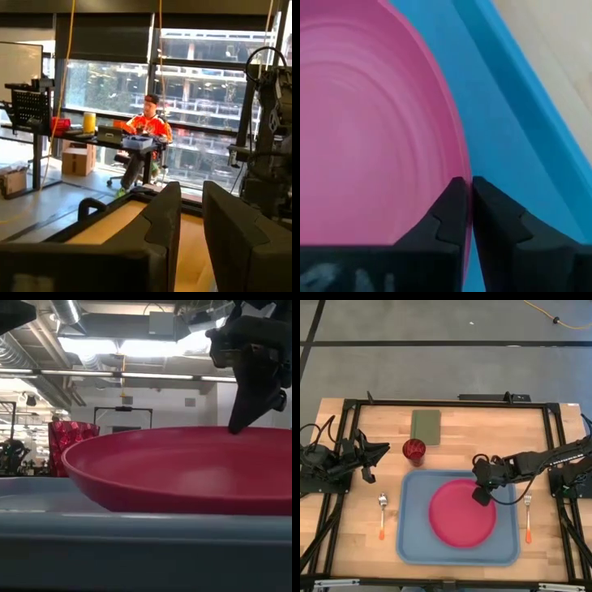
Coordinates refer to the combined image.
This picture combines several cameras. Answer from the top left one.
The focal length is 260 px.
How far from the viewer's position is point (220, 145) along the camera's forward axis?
9.889ft

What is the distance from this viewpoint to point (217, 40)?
2877 mm

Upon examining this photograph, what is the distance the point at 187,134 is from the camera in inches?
123.38

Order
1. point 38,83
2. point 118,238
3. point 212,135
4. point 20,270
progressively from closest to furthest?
point 20,270 → point 118,238 → point 38,83 → point 212,135

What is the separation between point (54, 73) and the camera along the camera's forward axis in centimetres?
357.5

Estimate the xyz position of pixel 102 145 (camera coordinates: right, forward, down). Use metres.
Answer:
(-0.350, 2.178, -0.003)

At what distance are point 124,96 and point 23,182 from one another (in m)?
1.53

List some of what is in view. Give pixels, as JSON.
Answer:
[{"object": "person", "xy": [145, 129]}]

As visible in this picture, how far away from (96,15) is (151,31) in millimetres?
754

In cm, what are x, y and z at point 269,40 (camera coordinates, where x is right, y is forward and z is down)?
(131.3, 269.0, -111.6)

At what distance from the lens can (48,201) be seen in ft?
9.29

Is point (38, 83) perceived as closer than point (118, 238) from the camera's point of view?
No

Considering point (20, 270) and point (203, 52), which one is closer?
point (20, 270)

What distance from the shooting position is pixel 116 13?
3173 mm

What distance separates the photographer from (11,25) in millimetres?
3709

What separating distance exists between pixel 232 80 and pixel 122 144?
5.137 feet

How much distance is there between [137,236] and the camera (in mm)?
63

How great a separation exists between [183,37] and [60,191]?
89.46 inches
